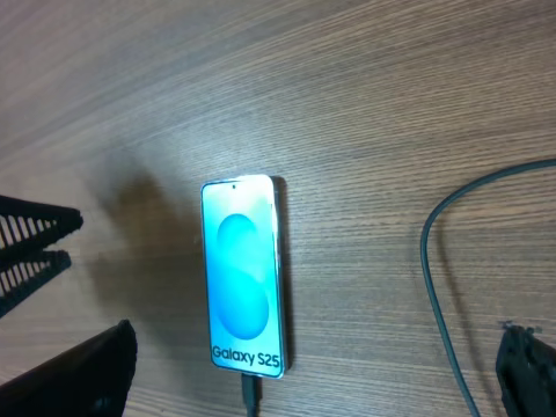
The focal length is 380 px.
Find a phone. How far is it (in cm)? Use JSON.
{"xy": [242, 241], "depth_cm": 27.8}
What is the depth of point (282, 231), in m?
0.273
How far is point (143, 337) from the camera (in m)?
0.338
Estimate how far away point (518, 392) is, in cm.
8.5
